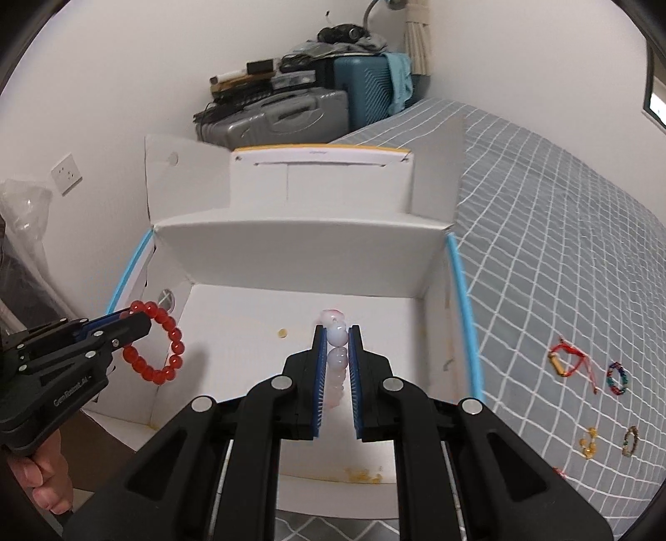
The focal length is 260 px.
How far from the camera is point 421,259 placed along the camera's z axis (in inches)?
10.18

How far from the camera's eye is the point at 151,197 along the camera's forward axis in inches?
9.50

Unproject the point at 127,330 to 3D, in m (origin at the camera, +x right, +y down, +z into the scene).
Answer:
(-0.139, 0.039, 0.121)

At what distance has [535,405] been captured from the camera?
0.21m

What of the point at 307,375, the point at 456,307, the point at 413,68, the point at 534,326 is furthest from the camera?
the point at 413,68

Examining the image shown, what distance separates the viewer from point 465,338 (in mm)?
163

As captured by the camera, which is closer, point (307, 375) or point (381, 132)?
point (307, 375)

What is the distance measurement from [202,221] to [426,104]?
1.03 m

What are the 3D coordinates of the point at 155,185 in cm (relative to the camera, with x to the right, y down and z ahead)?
(-22.9, -10.6, 24.6)

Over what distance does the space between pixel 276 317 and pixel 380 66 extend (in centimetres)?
90.1

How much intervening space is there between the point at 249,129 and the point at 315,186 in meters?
0.28

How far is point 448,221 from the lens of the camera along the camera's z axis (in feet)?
0.77

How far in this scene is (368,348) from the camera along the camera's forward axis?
27.8 cm

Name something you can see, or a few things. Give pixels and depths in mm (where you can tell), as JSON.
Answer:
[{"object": "checked bedsheet", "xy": [562, 250]}, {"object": "pale pink bead bracelet", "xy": [336, 362]}, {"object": "white cardboard box", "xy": [291, 258], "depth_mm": 276}]

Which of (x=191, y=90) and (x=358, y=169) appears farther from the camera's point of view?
(x=191, y=90)

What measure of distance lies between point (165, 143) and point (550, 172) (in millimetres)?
989

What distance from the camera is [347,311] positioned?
12.16 inches

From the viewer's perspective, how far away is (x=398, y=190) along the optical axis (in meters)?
0.43
